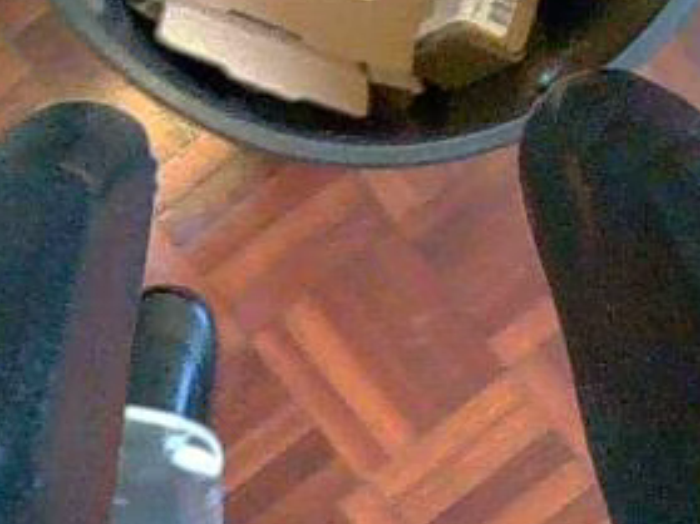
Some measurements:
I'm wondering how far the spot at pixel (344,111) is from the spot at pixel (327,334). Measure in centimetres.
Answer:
24.3 cm
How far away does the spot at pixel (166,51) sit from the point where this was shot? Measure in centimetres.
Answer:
44.2 cm
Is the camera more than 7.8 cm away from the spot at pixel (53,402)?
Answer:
no
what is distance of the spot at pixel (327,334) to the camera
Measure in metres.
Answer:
0.674 m
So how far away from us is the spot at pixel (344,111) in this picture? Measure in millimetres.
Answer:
461 mm
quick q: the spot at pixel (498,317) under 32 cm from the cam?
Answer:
no
